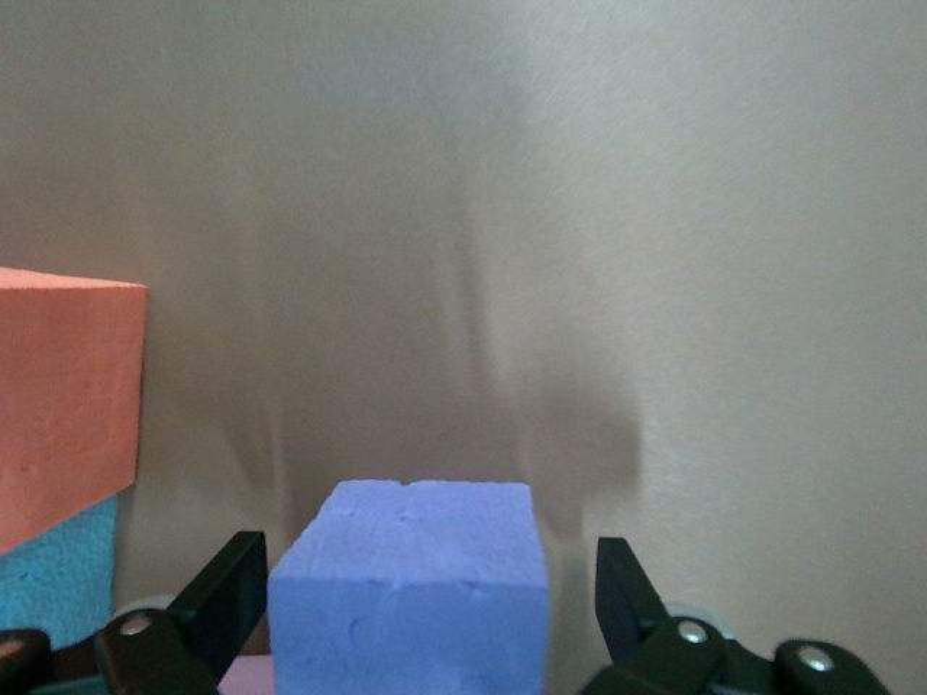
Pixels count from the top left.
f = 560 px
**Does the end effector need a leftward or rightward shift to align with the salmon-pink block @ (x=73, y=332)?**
Left

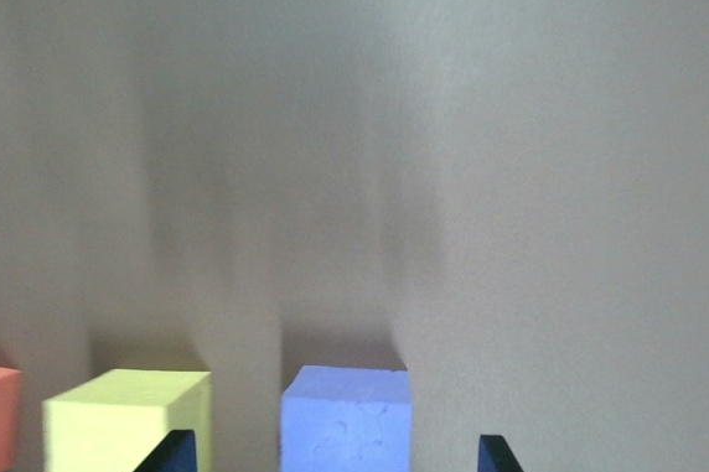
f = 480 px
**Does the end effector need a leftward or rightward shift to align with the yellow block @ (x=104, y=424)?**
Left

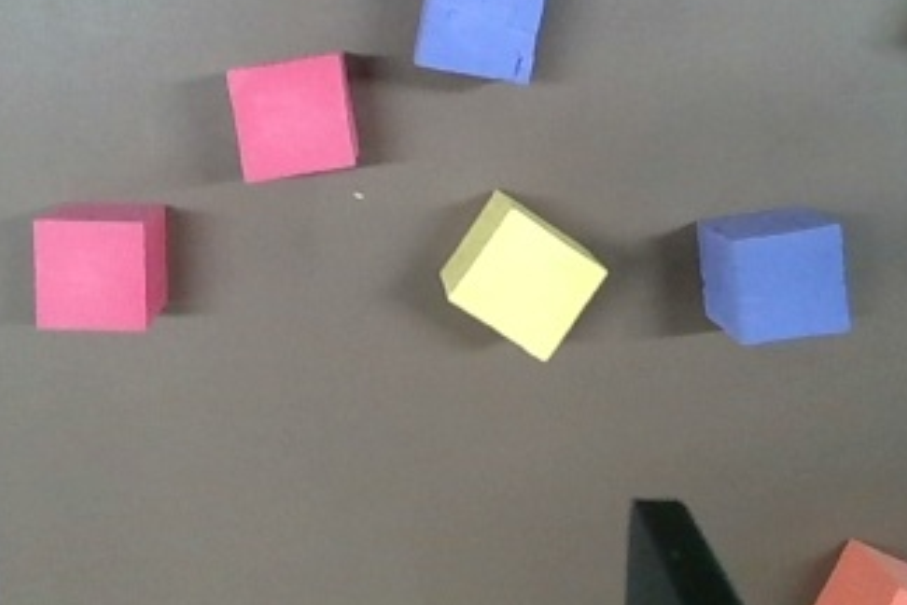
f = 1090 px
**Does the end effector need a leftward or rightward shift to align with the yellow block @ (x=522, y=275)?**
Right

